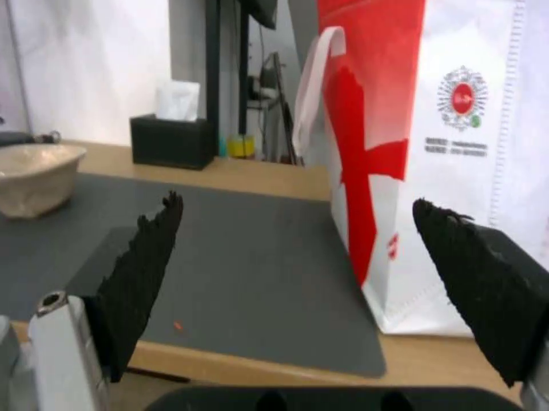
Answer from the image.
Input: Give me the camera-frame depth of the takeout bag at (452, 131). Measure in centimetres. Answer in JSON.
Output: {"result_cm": 27.0}
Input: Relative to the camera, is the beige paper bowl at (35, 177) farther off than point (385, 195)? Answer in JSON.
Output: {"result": true}
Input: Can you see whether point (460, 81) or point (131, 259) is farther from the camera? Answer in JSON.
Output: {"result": "point (460, 81)"}
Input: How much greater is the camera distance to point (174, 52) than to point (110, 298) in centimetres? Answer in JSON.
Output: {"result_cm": 80.6}
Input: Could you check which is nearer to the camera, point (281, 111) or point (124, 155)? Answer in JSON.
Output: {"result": "point (124, 155)"}
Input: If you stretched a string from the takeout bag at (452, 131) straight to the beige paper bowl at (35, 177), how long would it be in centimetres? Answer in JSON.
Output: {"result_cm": 56.8}
